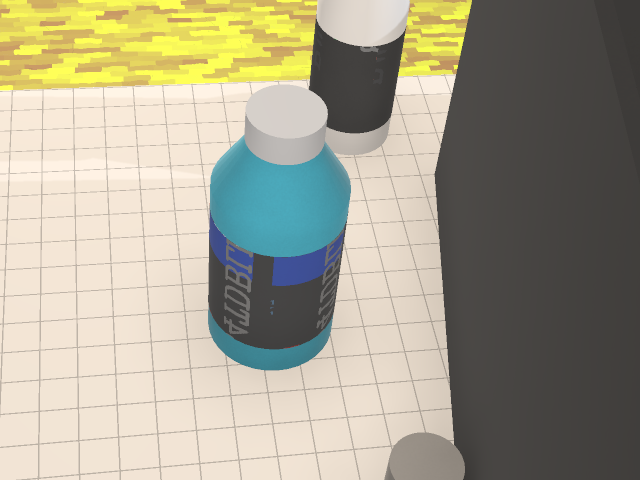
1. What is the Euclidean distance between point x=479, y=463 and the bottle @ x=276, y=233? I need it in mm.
112 mm
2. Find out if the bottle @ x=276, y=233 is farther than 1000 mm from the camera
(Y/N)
N
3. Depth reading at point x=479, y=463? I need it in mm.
409 mm
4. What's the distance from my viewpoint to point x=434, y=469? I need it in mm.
416 mm
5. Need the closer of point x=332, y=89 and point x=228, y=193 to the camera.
Point x=228, y=193
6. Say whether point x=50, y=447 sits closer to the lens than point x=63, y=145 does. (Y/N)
Y
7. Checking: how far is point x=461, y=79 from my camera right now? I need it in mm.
509 mm
